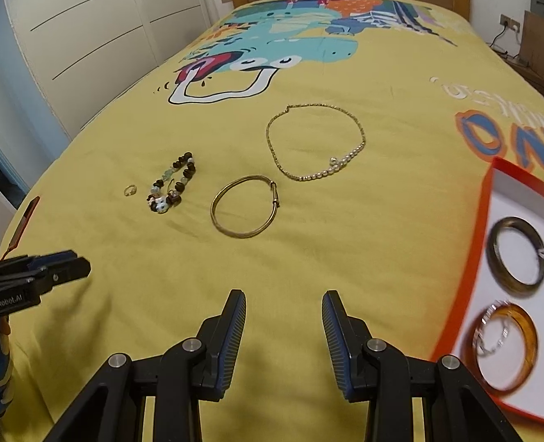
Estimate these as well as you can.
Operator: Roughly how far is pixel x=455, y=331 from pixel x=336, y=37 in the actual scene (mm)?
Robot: 737
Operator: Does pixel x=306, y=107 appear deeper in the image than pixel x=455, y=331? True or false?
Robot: True
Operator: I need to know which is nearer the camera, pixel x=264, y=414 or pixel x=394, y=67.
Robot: pixel x=264, y=414
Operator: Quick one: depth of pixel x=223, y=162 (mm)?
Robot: 276
